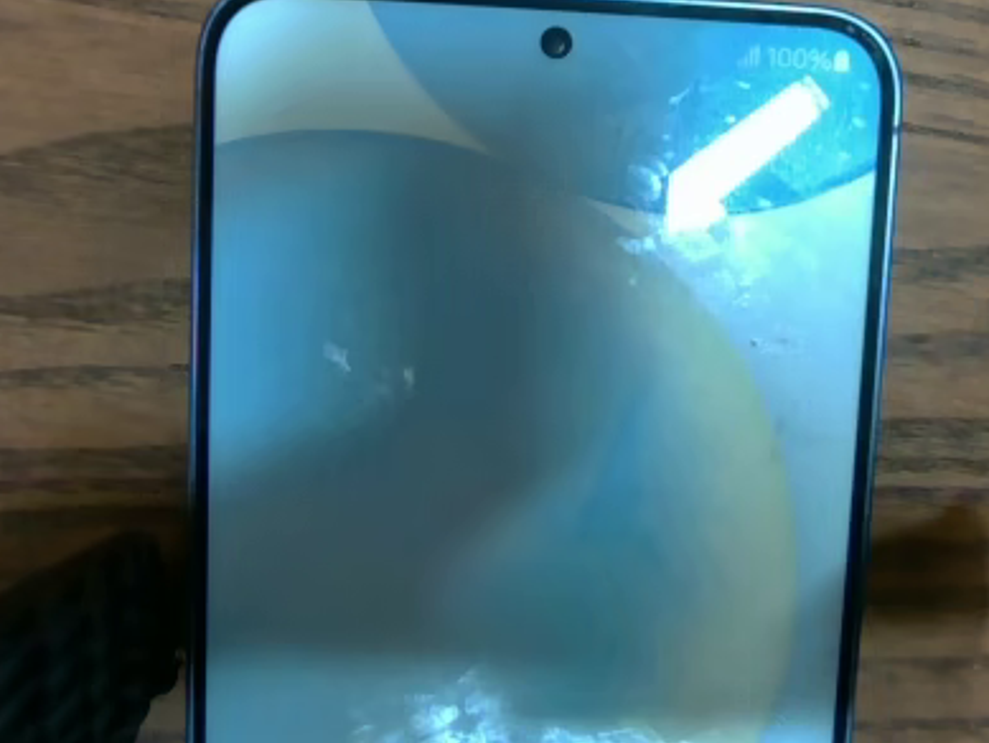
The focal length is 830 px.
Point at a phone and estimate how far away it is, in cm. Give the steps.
Pixel: (547, 194)
Endpoints: (194, 360), (878, 377)
Span in the image = sqrt((878 - 194)^2 + (377 - 360)^2) = 684 px
Real span ≈ 7.5 cm
Depth = focal length * real span / span in the image = 830 * 7.5 / 684 = 9.1 cm
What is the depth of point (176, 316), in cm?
9.6
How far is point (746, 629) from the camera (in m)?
0.093
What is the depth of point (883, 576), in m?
0.103
